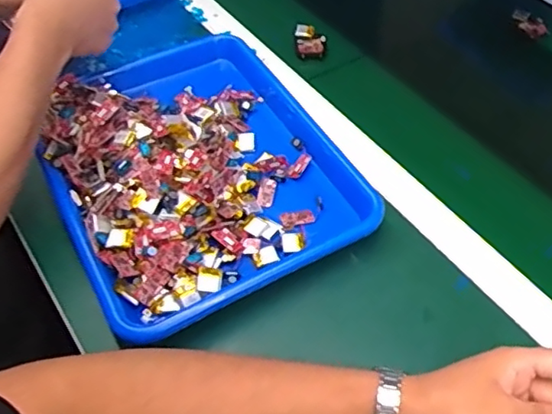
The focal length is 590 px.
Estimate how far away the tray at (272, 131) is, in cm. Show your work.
Opposite edges: (108, 324), (375, 189)
Actual size ≈ 29.6 cm
Size in pixels = √((375 − 108)² + (324 − 189)²) = 299 px
Depth = focal length × actual size ÷ size in pixels = 590 × 29.6 ÷ 299 = 58.4 cm
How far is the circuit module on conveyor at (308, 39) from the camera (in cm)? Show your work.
Opposite edges: (304, 23), (304, 59)
Actual size ≈ 4.6 cm
Size in pixels = 59 − 23 = 36 px
Depth = focal length × actual size ÷ size in pixels = 590 × 4.6 ÷ 36 = 75.4 cm
